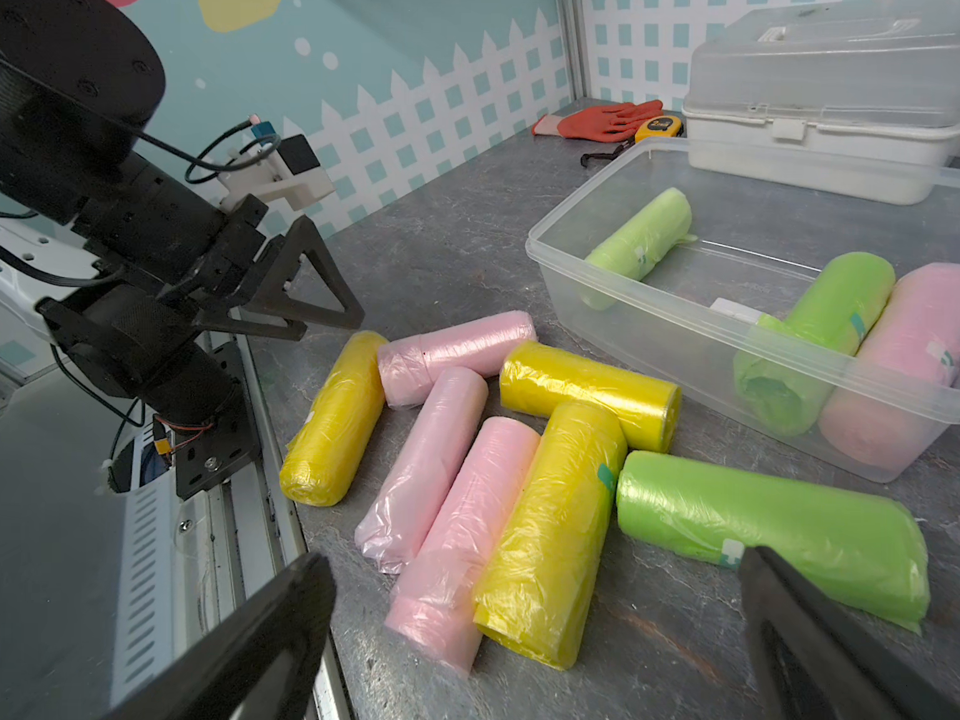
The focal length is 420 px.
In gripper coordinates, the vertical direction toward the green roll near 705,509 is down.
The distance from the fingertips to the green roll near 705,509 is 0.165 m.
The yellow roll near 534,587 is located 0.130 m from the end effector's fingertips.
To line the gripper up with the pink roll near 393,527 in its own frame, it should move 0.087 m left and 0.120 m down.
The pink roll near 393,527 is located 0.191 m from the end effector's fingertips.
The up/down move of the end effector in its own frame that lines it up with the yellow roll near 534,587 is 0.106 m down.
